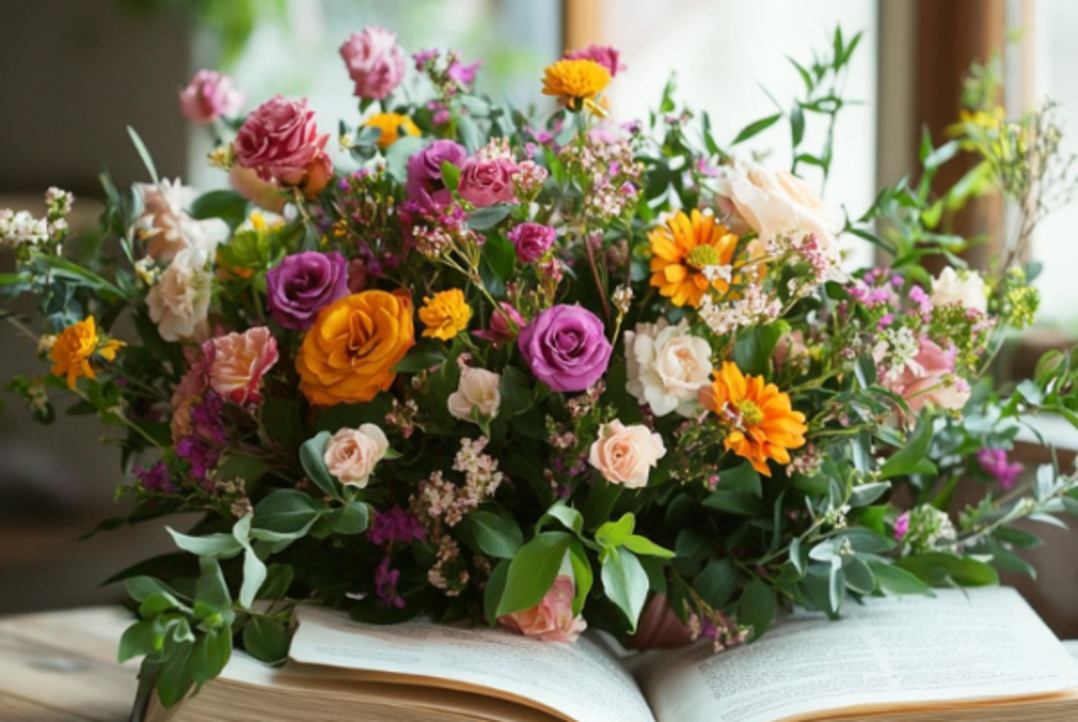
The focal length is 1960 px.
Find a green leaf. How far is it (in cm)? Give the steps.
Location: (949, 570)
Edges: (897, 561), (998, 577)
Apparent size = sqrt((998 - 897)^2 + (577 - 561)^2) = 102 px
True size: about 5.6 cm
Distance = focal length * true size / apparent size = 1960 * 5.6 / 102 = 107.6 cm
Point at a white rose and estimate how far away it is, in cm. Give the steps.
Location: (775, 205)
Edges: (717, 178), (838, 243)
Apparent size = sqrt((838 - 717)^2 + (243 - 178)^2) = 137 px
True size: about 7.0 cm
Distance = focal length * true size / apparent size = 1960 * 7.0 / 137 = 100.1 cm
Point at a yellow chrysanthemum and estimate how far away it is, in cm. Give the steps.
Location: (755, 417)
Edges: (715, 372), (789, 462)
Apparent size = sqrt((789 - 715)^2 + (462 - 372)^2) = 117 px
True size: about 5.6 cm
Distance = focal length * true size / apparent size = 1960 * 5.6 / 117 = 93.8 cm
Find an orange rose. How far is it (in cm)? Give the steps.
Location: (354, 347)
Edges: (308, 399), (406, 295)
Apparent size = sqrt((406 - 308)^2 + (399 - 295)^2) = 143 px
True size: about 7.1 cm
Distance = focal length * true size / apparent size = 1960 * 7.1 / 143 = 97.3 cm
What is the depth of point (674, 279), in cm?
96.0
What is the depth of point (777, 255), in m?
0.972
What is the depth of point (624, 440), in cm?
93.9
